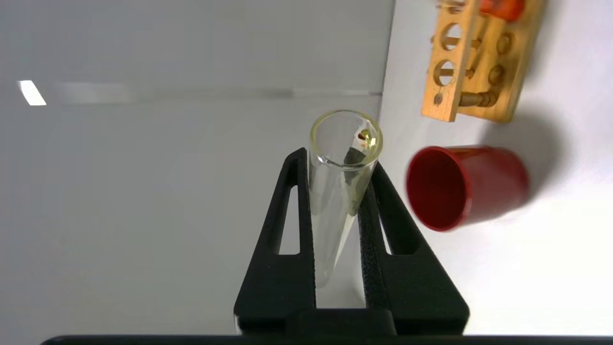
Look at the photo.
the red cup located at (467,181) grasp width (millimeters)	70
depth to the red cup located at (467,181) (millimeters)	257
